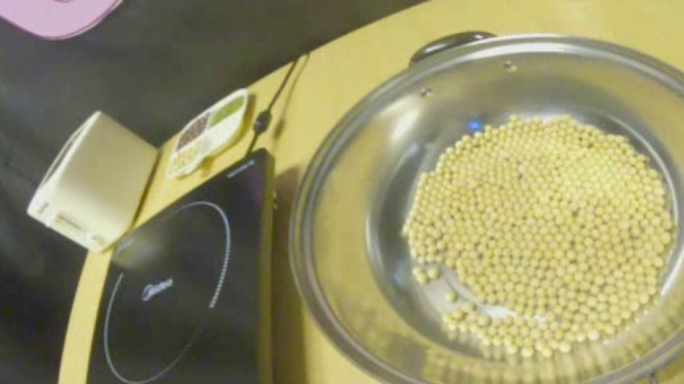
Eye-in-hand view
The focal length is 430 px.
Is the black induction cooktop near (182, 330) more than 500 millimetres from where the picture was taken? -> no
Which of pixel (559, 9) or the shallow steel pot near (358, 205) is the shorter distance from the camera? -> the shallow steel pot near (358, 205)
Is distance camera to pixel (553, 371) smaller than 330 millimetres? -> yes
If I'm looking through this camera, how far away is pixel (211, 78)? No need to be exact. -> 680 millimetres
